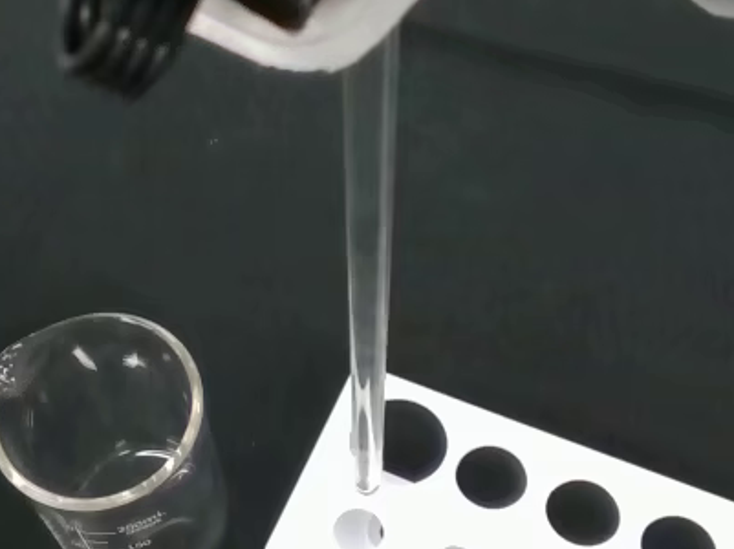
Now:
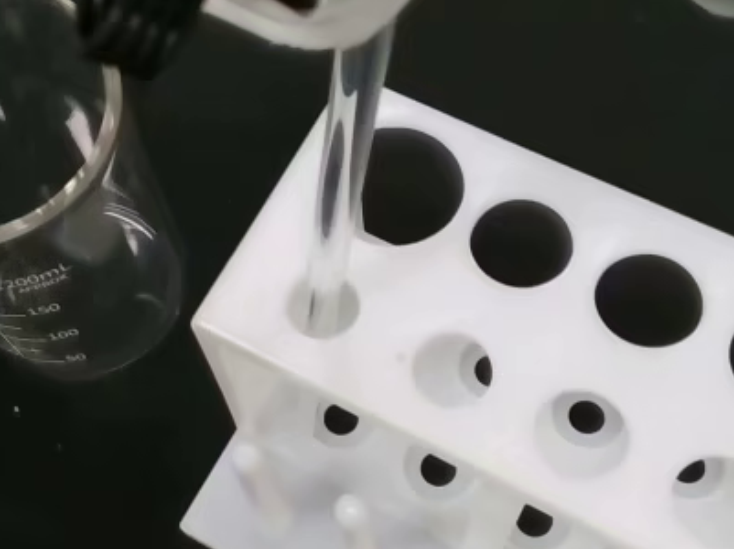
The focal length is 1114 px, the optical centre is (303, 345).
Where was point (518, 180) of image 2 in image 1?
[487, 433]
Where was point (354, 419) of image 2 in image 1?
out of view
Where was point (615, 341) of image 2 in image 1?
[562, 540]
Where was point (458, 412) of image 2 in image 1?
out of view
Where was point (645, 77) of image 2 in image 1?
[556, 331]
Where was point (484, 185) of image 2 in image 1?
[461, 437]
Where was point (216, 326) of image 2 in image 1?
out of view
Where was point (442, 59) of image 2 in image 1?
[404, 325]
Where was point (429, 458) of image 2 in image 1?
out of view
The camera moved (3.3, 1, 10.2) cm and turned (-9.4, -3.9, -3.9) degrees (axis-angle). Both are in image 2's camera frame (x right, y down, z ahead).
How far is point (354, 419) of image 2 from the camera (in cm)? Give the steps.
Same point in image 1: out of view, so can't triangulate
Depth by eye: about 31.4 cm
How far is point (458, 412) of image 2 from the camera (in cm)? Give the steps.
Same point in image 1: out of view, so can't triangulate
Depth by eye: about 22.7 cm
